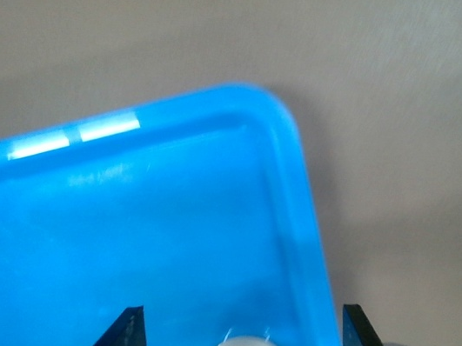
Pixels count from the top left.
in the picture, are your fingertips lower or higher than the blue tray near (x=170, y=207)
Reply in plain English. In the picture, the fingertips appear lower than the blue tray near (x=170, y=207).
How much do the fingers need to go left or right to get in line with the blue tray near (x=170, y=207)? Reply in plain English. The side-to-side move that centers the gripper on the blue tray is 53 millimeters to the left.
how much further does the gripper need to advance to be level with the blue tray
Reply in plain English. The gripper's remaining advance to be level with the blue tray is 69 millimeters.
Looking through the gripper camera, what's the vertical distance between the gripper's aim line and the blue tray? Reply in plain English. The TCP, moving up or down in the tool frame to center on the blue tray, needs to go 40 millimeters up.
